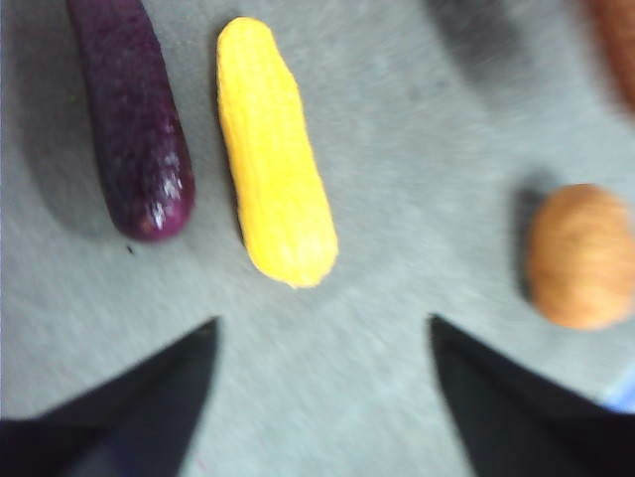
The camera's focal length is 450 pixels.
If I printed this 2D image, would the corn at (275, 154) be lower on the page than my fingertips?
no
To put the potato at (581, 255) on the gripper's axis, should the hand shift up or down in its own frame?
down
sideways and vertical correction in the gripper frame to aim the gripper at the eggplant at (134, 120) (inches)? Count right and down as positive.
-3.3, -2.0
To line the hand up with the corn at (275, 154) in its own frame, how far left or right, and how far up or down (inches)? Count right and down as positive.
-1.0, -1.3
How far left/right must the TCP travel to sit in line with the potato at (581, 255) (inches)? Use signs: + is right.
6.1
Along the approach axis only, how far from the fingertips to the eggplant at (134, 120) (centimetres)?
9.3
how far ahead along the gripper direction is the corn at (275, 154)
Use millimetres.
108
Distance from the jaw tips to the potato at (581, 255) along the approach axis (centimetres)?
13.6
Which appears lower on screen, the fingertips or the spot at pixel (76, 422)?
the spot at pixel (76, 422)
